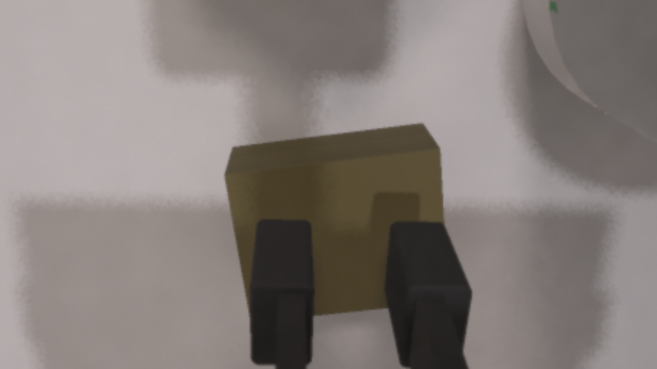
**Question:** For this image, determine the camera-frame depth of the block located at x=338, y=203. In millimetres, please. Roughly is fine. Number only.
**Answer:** 128

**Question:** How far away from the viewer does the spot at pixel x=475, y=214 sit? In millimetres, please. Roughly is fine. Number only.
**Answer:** 150

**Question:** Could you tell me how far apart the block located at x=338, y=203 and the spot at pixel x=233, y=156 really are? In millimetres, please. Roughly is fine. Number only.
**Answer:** 25

